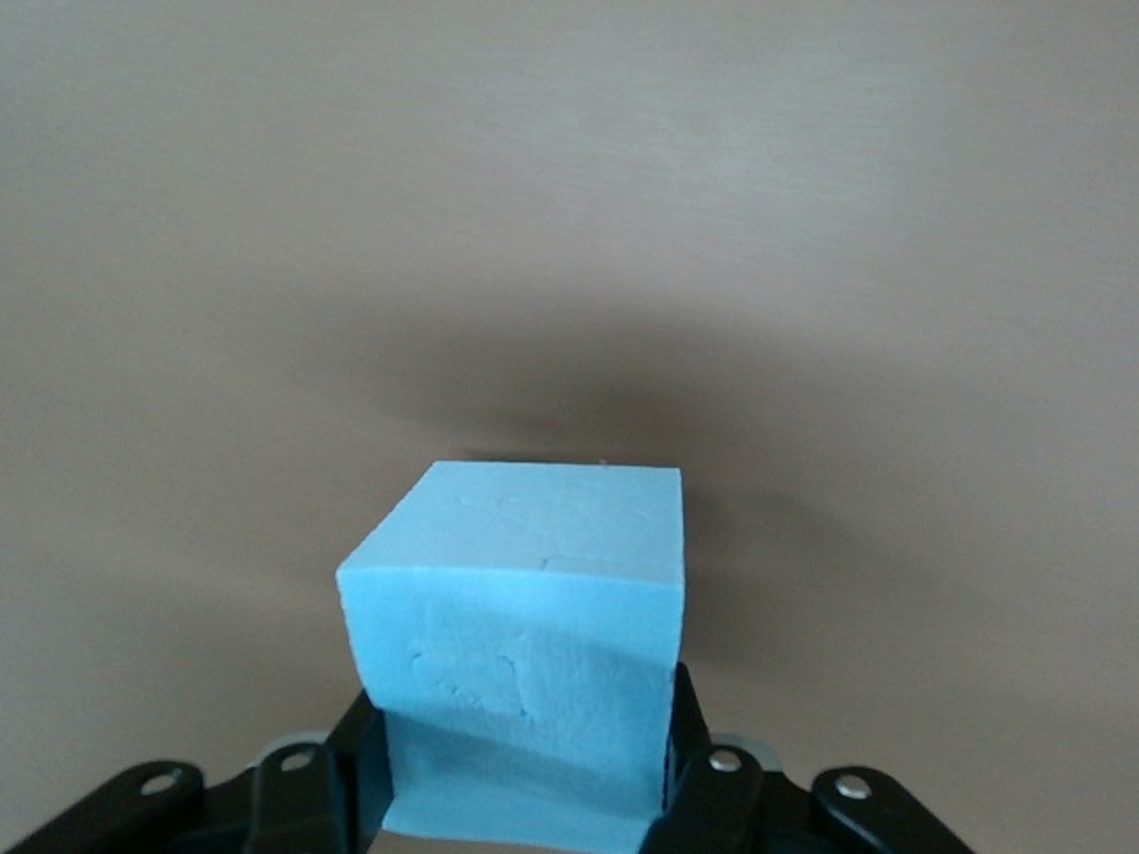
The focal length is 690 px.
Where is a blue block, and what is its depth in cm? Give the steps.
Pixel: (511, 596)
Endpoints: (352, 650), (676, 661)
Size in pixels = sqrt((676 - 352)**2 + (661 - 650)**2) = 324 px
Physical size ~ 6.0 cm
Depth = focal length * physical size / size in pixels = 690 * 6.0 / 324 = 12.8 cm
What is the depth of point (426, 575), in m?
0.123
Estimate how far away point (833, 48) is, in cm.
16.0
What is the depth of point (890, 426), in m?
0.183
